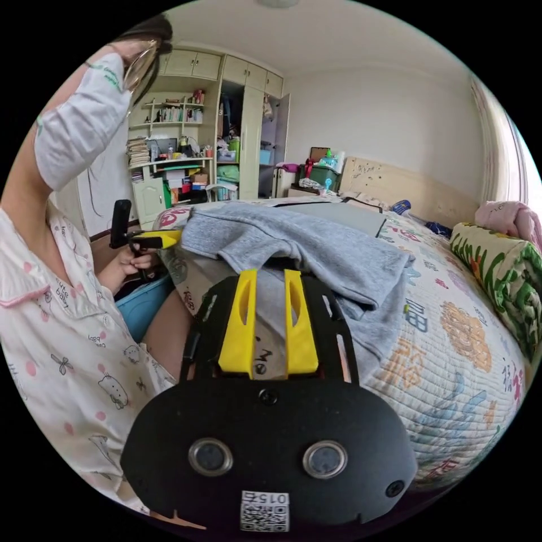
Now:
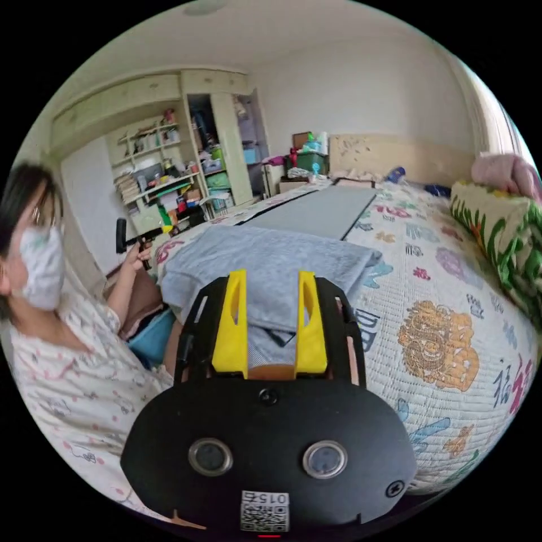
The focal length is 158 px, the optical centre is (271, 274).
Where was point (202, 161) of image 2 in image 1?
[219, 148]
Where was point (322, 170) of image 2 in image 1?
[333, 187]
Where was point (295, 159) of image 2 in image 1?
[309, 170]
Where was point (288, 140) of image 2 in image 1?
[306, 152]
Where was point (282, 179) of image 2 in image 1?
[292, 186]
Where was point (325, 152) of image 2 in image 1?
[339, 171]
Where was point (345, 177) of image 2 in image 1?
[354, 198]
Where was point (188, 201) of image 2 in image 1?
[194, 183]
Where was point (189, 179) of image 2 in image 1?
[201, 162]
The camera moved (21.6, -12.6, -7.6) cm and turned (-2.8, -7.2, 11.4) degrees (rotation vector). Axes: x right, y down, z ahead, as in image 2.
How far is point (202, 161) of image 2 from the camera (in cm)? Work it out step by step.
Same point in image 1: (219, 148)
Lens distortion: too large to triangulate
Estimated depth ≈ 313.8 cm
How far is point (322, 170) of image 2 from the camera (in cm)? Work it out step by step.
Same point in image 1: (333, 187)
Lens distortion: too large to triangulate
Estimated depth ≈ 288.9 cm
